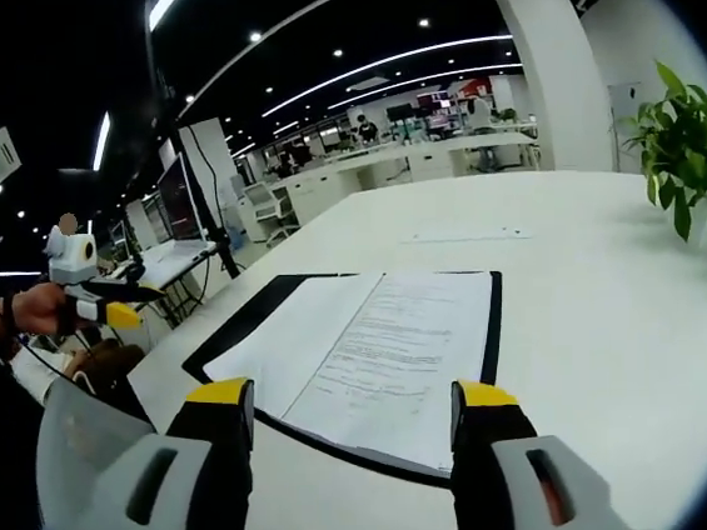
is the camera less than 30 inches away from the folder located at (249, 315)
Yes
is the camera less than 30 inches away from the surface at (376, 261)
Yes
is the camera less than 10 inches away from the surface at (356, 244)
No
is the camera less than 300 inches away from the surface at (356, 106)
Yes
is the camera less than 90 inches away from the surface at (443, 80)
No
